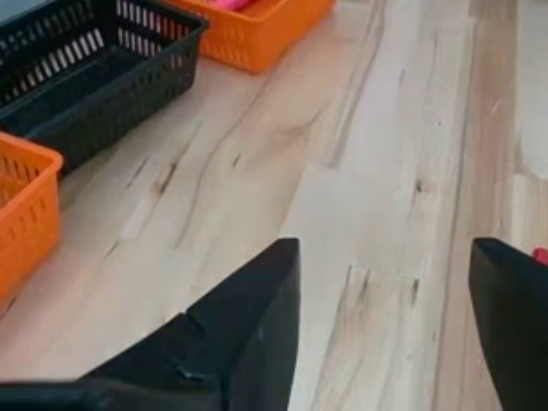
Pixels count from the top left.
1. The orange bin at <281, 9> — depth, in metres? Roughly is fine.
Maybe 0.42m.
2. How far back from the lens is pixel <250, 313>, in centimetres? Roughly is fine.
8cm.
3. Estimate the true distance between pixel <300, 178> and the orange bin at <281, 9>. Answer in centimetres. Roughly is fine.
I get 14cm.
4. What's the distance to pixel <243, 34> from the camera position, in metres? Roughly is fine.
That's 0.42m.
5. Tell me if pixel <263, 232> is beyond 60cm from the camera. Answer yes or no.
No
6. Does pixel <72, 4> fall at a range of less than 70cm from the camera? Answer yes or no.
Yes
